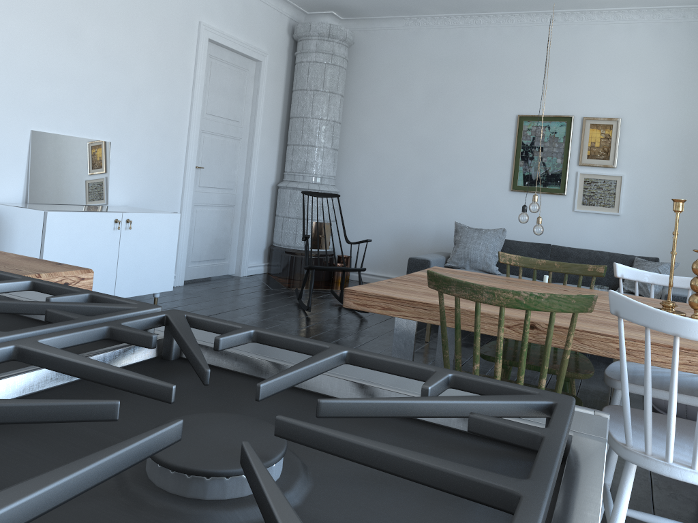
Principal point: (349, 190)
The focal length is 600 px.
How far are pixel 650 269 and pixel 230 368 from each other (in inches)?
215

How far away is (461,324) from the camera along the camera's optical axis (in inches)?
70.3

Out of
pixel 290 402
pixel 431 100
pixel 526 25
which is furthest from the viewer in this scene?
pixel 431 100

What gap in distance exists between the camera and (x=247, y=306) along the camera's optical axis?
501 centimetres

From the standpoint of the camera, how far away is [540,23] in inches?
249

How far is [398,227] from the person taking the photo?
6904 millimetres

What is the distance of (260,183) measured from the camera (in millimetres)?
6731

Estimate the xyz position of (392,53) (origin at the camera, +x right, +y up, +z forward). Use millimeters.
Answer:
(515, 1601, 7032)

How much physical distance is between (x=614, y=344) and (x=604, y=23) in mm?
5272

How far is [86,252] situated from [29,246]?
35 cm

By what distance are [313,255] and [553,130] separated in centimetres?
289

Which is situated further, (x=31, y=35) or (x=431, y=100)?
(x=431, y=100)

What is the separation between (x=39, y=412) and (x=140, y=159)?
5.05 m

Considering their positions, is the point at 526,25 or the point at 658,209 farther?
the point at 526,25

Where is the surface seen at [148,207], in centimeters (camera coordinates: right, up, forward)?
(-173, -15, 520)

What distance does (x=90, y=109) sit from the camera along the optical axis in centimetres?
456

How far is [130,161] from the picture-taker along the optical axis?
497 centimetres

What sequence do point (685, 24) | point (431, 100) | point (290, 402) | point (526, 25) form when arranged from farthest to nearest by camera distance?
point (431, 100) → point (526, 25) → point (685, 24) → point (290, 402)

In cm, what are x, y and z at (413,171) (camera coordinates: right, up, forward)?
(74, 21, 686)

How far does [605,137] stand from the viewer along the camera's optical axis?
19.8 feet

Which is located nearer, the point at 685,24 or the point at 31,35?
the point at 31,35

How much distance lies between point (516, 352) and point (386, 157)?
4.67 meters

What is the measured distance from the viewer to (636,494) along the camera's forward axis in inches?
89.2
